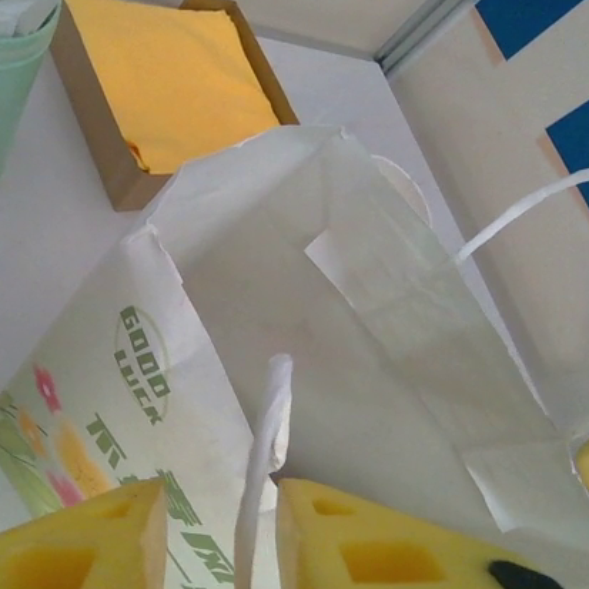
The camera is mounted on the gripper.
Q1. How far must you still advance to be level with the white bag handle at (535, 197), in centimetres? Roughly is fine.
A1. 15 centimetres more.

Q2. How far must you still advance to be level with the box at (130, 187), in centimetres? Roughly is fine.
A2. 38 centimetres more.

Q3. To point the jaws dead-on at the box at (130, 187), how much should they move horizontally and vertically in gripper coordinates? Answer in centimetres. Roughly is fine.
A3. Aligning the claw with the box at (130, 187) in the tool frame takes 7 centimetres to the left and 4 centimetres down.

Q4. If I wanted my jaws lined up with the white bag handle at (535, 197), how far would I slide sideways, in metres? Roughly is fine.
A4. 0.13 metres to the right to line up with the white bag handle at (535, 197).

